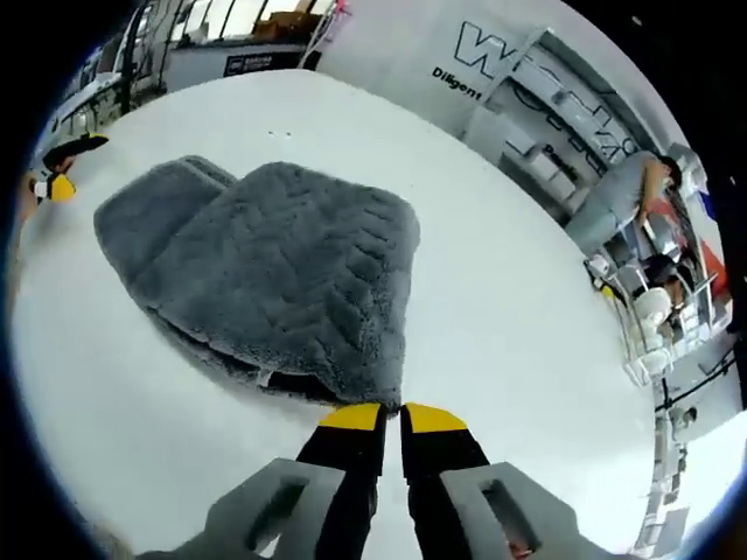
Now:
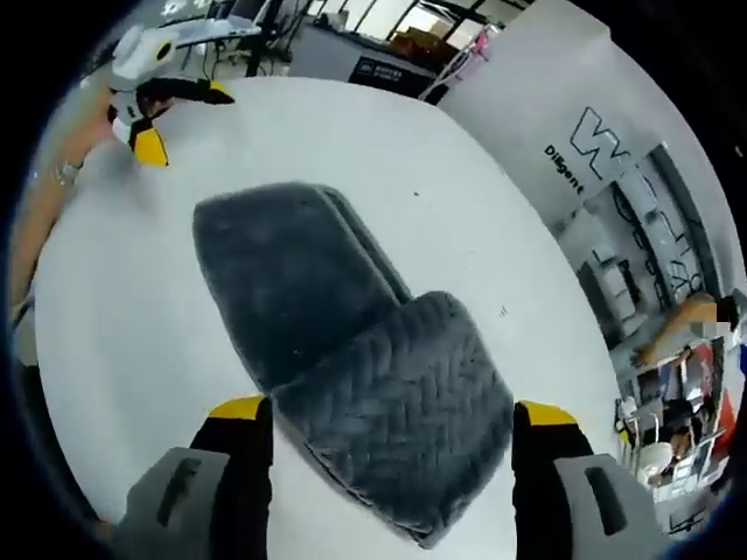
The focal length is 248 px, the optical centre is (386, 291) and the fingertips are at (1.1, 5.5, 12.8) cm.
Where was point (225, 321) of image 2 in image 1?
[120, 276]
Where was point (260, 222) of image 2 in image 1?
[136, 201]
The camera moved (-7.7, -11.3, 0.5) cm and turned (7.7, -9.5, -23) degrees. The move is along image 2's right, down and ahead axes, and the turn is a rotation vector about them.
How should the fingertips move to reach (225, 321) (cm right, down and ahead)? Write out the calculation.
In image 1: (120, 276)
Lens distortion: too large to triangulate
Depth ≈ 16.7 cm
Right of the camera ≈ -12.9 cm
Down from the camera ≈ 2.4 cm
From the fingertips = (right, down, depth) - fingertips = (-12.9, 2.4, 16.7) - (1.1, 5.5, 12.8) = (-14.0, -3.1, 3.9) cm
If I closed now, would that point be between the fingertips? no
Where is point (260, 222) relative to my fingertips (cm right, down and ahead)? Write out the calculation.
In image 1: (136, 201)
Lens distortion: too large to triangulate
Depth ≈ 21.4 cm
Right of the camera ≈ -12.4 cm
Down from the camera ≈ -6.8 cm
From the fingertips = (right, down, depth) - fingertips = (-12.4, -6.8, 21.4) - (1.1, 5.5, 12.8) = (-13.5, -12.3, 8.6) cm
If I closed now, would that point be between the fingertips? no
